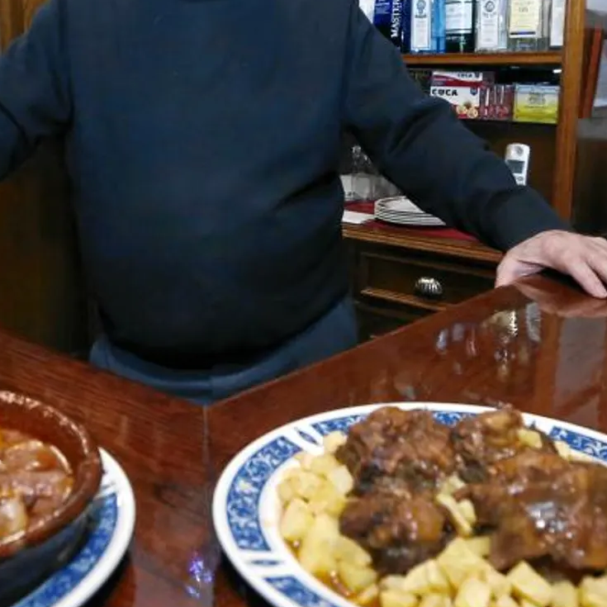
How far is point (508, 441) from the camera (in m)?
0.627
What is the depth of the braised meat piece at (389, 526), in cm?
53.6
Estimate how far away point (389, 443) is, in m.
0.607
